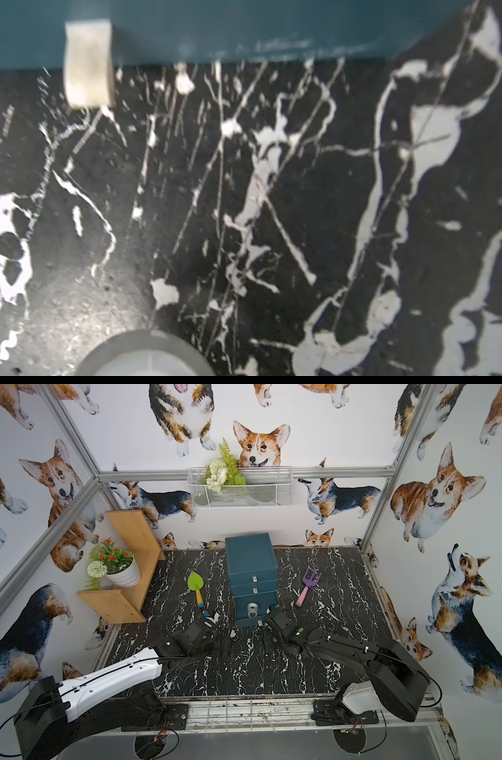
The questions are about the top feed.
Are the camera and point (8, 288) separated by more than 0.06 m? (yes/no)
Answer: Yes.
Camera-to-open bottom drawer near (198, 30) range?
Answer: Approximately 0.102 m.
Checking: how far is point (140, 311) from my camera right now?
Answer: Approximately 0.126 m.
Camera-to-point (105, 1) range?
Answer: Approximately 0.083 m.
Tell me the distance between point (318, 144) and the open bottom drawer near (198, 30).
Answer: Approximately 0.055 m.
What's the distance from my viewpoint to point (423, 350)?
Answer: Approximately 0.130 m.
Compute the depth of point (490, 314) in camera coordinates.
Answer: Approximately 0.131 m.
